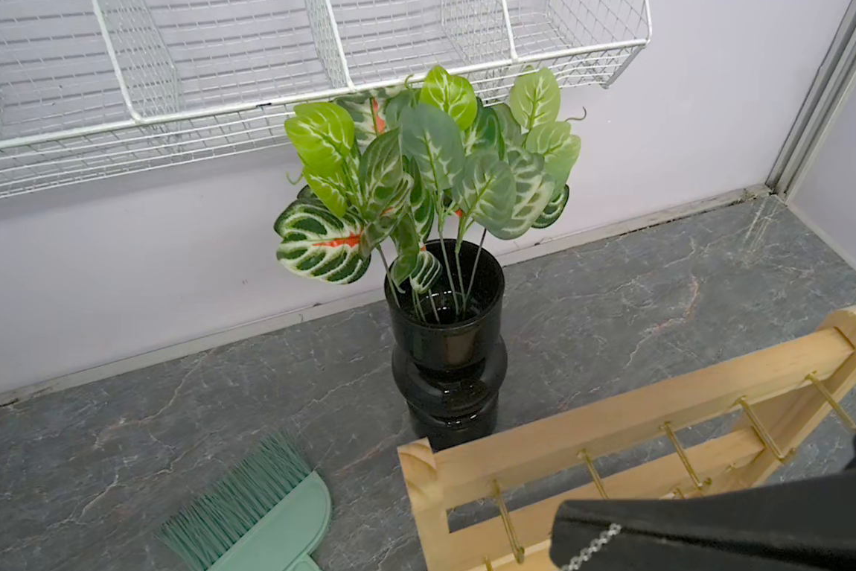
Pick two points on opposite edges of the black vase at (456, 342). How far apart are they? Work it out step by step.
Actual size ≈ 8.4 cm
Endpoints: (394, 348), (501, 339)
Size in pixels = √((501 - 394)² + (348 - 339)²) = 107 px
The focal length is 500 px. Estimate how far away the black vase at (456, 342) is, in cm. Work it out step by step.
Depth = focal length × actual size / size in pixels = 500 × 8.4 / 107 = 39.3 cm
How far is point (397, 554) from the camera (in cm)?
44.1
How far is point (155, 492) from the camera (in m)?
0.47
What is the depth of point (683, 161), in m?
0.71
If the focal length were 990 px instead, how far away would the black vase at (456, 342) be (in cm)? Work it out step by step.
Depth = focal length × actual size / size in pixels = 990 × 8.4 / 107 = 77.7 cm
